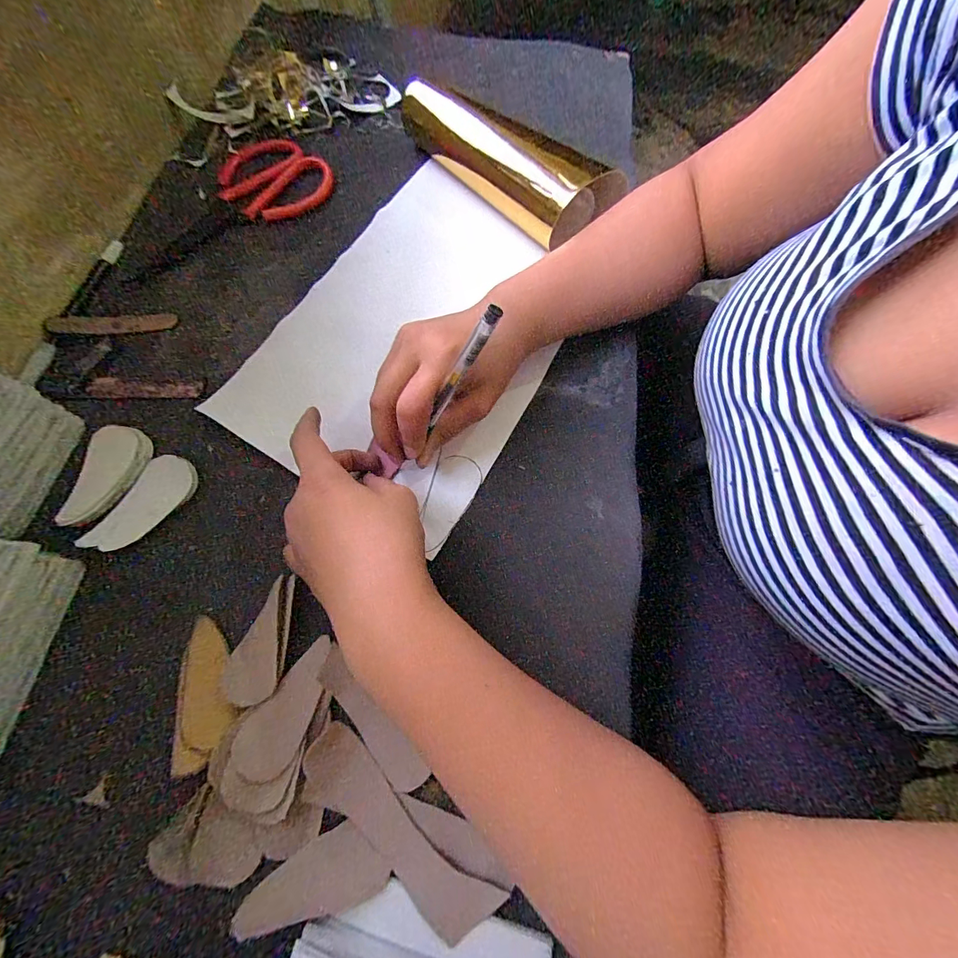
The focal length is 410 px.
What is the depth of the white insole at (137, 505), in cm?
26.9
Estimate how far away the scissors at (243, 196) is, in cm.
37.5
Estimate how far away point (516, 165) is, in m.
0.34
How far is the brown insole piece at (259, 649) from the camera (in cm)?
24.6
